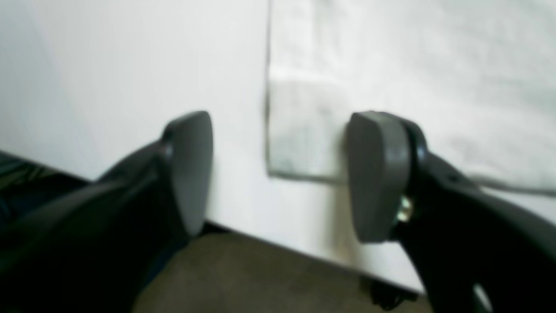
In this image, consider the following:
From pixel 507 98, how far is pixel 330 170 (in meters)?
0.08

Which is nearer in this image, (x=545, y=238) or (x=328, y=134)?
(x=545, y=238)

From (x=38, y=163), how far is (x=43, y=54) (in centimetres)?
6.1

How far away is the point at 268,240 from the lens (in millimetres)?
157

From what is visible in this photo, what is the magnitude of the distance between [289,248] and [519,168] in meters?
0.11

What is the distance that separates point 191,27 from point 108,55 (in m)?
0.05

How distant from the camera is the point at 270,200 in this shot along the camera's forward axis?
152 millimetres

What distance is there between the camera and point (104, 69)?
15.4 cm

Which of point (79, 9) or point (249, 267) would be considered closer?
point (79, 9)

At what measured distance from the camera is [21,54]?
0.16 metres

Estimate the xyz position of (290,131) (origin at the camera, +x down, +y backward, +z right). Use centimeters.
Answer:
(-1.1, -14.1, 0.6)

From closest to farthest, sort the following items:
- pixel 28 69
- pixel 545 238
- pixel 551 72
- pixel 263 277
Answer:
pixel 545 238 → pixel 551 72 → pixel 28 69 → pixel 263 277

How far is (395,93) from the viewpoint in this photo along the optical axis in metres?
0.13

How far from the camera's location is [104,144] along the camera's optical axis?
0.16 meters

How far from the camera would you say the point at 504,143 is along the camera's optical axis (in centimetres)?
12.5

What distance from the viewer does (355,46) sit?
0.13 metres

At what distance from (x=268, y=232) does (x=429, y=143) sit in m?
0.09

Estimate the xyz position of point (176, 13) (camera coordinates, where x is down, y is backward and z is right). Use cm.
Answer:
(-6.5, -14.0, -4.6)

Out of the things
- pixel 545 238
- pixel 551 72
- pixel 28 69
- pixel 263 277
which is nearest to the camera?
pixel 545 238

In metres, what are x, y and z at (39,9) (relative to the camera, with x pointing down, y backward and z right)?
(-0.074, -0.154, -0.121)

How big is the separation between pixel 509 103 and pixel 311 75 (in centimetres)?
8.2

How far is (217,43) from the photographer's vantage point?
0.14m

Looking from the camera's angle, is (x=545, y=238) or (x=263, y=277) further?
(x=263, y=277)
